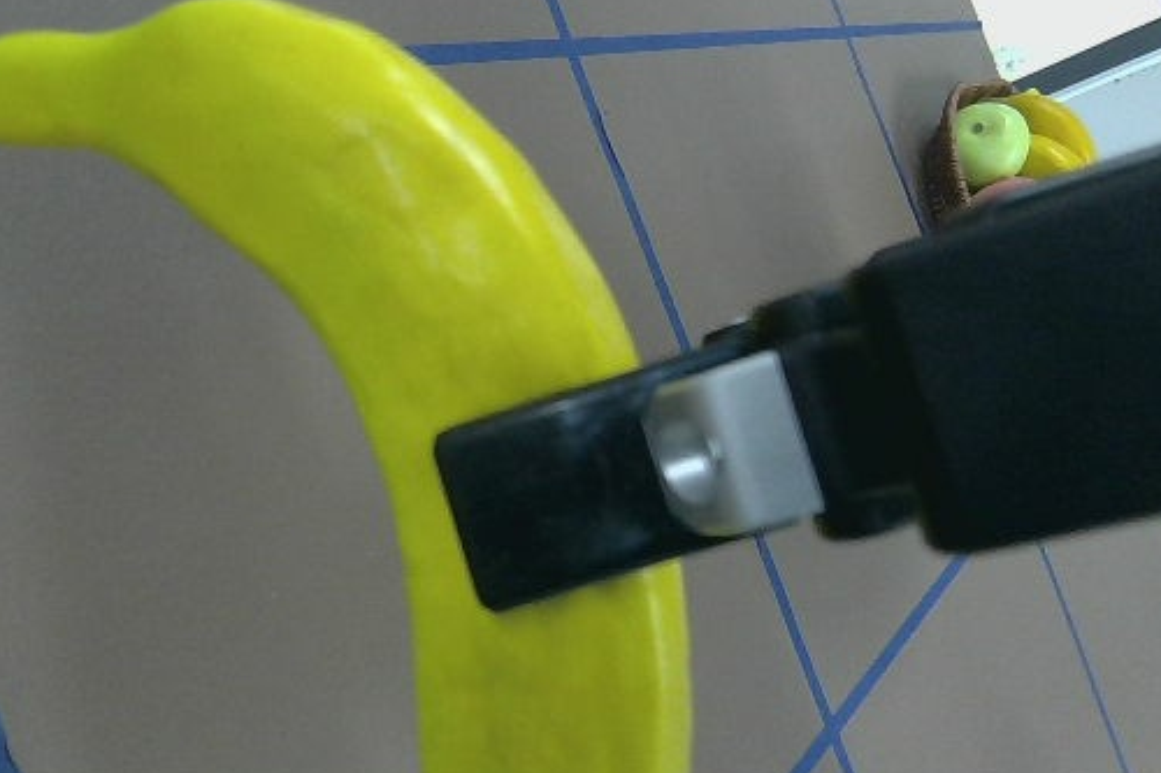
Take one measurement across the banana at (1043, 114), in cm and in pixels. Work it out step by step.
Physical span ~ 8.3 cm
Edges: (1012, 95), (1095, 147)
Span in the image = sqrt((1095 - 1012)**2 + (147 - 95)**2) = 98 px
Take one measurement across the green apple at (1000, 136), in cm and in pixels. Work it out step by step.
Physical span ~ 6.2 cm
Edges: (957, 153), (1026, 127)
Span in the image = sqrt((1026 - 957)**2 + (153 - 127)**2) = 74 px
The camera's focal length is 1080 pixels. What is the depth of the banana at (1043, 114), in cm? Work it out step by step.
Distance from the camera = focal length * physical span / span in the image = 1080 * 8.3 / 98 = 91.5 cm
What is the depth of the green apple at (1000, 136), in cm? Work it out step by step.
Distance from the camera = focal length * physical span / span in the image = 1080 * 6.2 / 74 = 90.5 cm
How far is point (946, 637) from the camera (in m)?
0.720
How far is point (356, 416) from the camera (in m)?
0.407
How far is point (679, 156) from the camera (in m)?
0.630
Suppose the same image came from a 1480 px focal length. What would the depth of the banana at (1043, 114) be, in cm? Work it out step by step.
Distance from the camera = focal length * physical span / span in the image = 1480 * 8.3 / 98 = 125.3 cm
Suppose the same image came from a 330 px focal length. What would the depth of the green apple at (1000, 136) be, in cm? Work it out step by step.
Distance from the camera = focal length * physical span / span in the image = 330 * 6.2 / 74 = 27.6 cm
